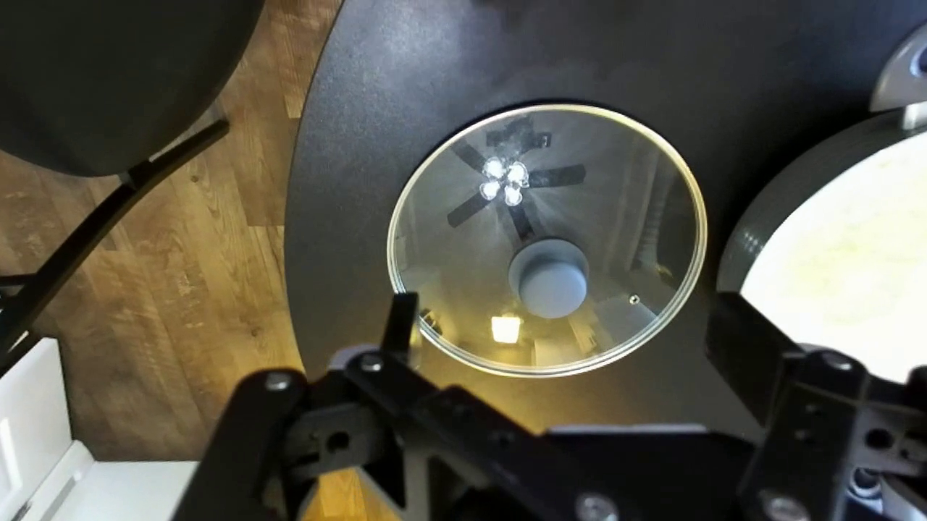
The lid at pixel x=548, y=229 is roughly 26.3 cm across.
Along the camera's viewing axis, the lid at pixel x=548, y=229 is 43.6 cm out.
